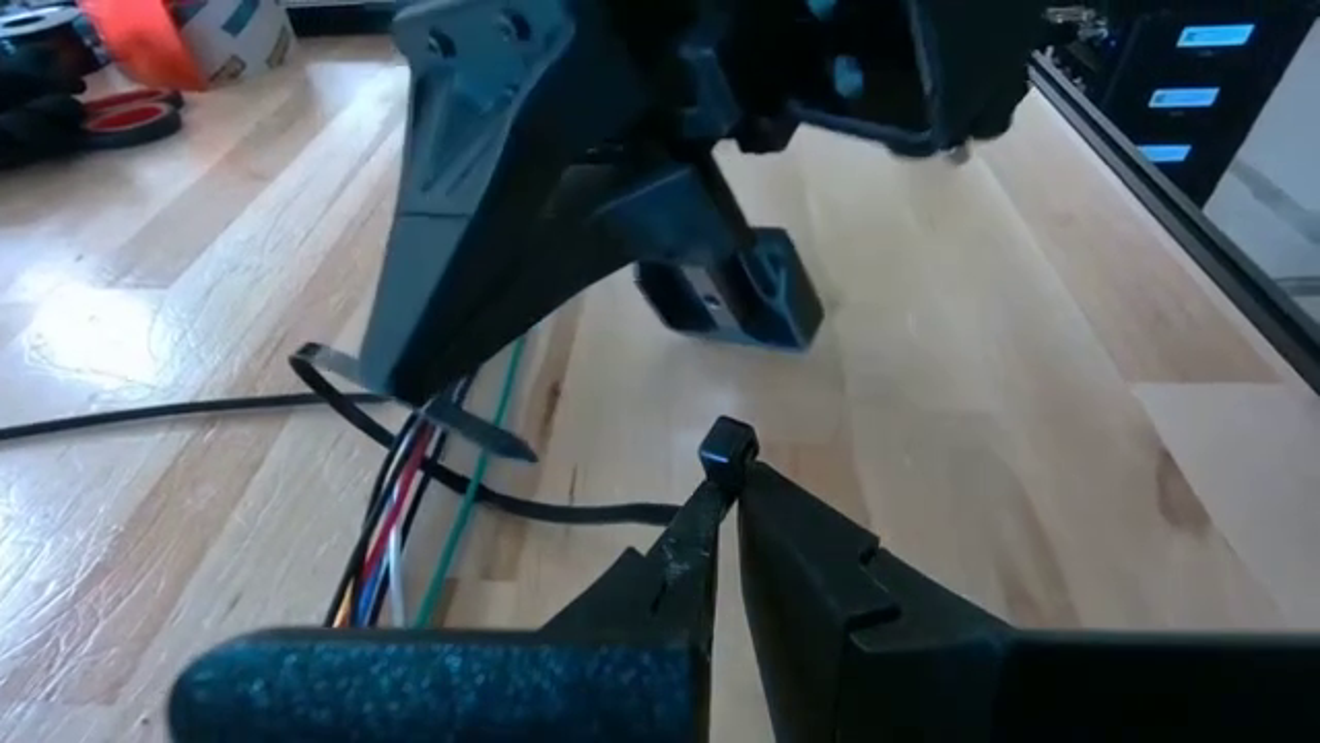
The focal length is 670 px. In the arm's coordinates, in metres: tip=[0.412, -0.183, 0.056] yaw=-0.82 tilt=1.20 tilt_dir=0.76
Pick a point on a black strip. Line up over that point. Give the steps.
Black strip: at (1275, 316)
Spot straight below the gripper: (718, 668)
Offset right in the image: about 0.196 m
Offset up in the image: about 0.114 m
Image right, in the arm's axes = (cos(yaw), sin(yaw)) = (cos(-0.82), sin(-0.82)) = (0.682, -0.731)
Image up, in the arm's axes = (-sin(yaw), cos(yaw)) = (0.731, 0.682)
Move = offset right * image right + offset up * image up = 0.196 * (0.682, -0.731) + 0.114 * (0.731, 0.682) = (0.217, -0.066) m
Target = tip + move = (0.412, -0.183) + (0.217, -0.066) = (0.629, -0.249) m
Distance to move = sqrt(0.217^2 + (-0.066)^2) = 0.227 m
Lined up to begin with (within 0.02 m)? 0.227 >= 0.02, so no
